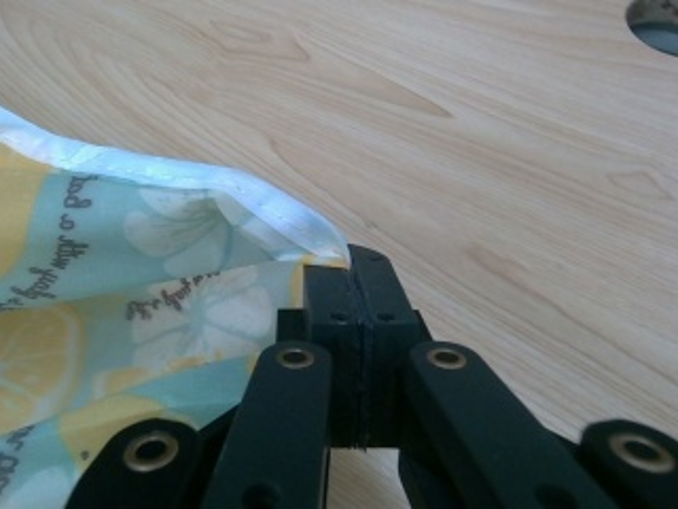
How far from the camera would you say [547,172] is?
0.178 metres

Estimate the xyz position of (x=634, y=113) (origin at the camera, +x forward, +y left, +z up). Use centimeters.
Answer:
(19.0, -11.6, 5.6)

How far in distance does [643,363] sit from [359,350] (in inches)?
4.21

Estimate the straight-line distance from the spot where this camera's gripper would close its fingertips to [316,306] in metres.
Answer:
0.029

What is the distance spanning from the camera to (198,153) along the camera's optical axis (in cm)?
18.8

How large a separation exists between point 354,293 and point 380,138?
0.112 meters

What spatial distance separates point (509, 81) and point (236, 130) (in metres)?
0.118

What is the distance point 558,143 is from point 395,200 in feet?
0.225

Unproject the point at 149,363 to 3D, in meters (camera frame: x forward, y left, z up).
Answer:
(0.137, 0.058, -0.033)

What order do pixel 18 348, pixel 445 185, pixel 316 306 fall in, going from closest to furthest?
pixel 316 306 → pixel 18 348 → pixel 445 185

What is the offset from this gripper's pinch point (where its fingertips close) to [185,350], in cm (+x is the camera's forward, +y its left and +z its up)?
(2.6, 4.7, -2.3)

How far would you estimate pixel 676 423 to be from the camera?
0.135 metres

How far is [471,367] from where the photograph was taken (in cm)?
7.0

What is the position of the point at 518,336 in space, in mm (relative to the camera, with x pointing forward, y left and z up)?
(148, -55, -25)

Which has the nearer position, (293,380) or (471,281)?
(293,380)

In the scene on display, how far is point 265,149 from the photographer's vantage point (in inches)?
7.39

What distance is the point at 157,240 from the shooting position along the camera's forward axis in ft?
0.491

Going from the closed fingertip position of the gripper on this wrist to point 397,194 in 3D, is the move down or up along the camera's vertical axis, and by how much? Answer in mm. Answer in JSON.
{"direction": "up", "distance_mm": 29}

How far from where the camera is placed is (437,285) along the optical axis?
15.7cm

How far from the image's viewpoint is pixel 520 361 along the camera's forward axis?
5.66 inches

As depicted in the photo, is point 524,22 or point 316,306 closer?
point 316,306

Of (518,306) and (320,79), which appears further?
(320,79)

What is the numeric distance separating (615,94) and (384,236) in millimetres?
116

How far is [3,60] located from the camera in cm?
22.4

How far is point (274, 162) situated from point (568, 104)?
0.399 ft

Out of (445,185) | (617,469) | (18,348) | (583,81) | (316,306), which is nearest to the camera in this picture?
(617,469)

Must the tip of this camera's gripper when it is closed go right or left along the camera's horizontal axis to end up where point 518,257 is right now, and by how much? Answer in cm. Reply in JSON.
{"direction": "right", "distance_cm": 6.0}
